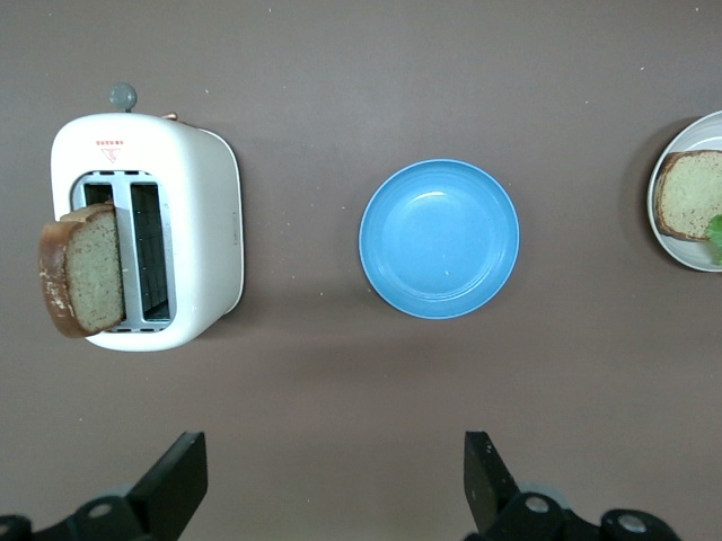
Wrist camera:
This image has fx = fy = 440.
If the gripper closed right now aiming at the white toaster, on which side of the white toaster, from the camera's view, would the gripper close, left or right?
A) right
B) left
A)
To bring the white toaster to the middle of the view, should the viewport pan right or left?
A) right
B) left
B)
